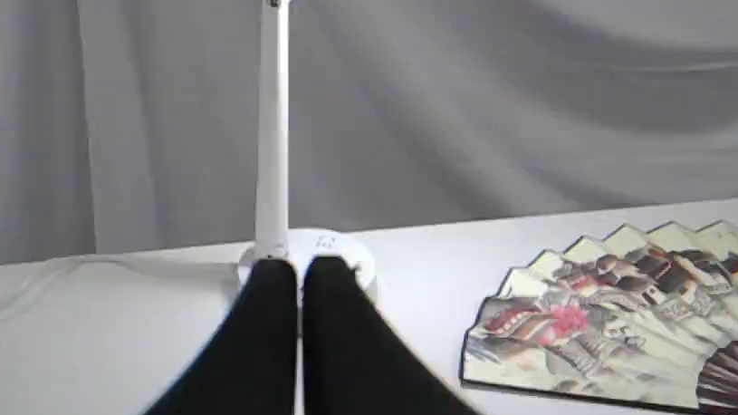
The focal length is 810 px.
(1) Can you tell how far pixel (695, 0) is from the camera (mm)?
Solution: 1688 mm.
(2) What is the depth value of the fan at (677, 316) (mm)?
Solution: 835 mm.
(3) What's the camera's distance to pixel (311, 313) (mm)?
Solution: 99 mm.
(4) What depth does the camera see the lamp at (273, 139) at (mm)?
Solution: 773 mm.
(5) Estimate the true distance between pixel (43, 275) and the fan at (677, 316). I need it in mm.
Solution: 649 mm.
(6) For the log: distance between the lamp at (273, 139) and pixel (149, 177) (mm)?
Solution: 914 mm.
